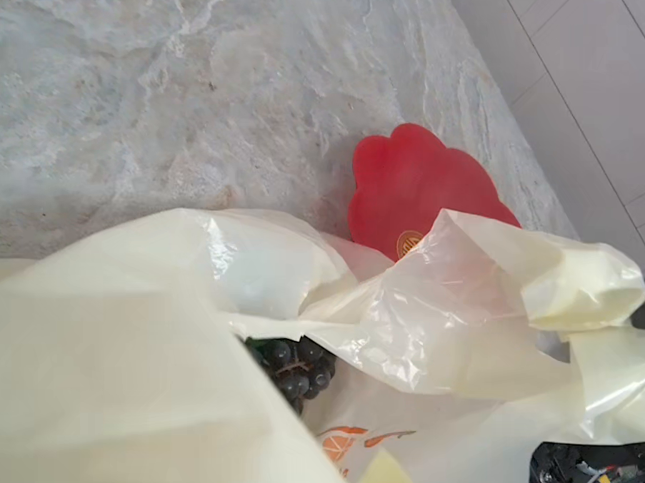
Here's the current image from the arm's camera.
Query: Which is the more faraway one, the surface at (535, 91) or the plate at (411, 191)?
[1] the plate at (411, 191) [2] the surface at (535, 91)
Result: 2
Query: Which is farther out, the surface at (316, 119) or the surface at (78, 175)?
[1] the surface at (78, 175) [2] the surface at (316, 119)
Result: 2
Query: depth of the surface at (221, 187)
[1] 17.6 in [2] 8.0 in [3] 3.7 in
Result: 1
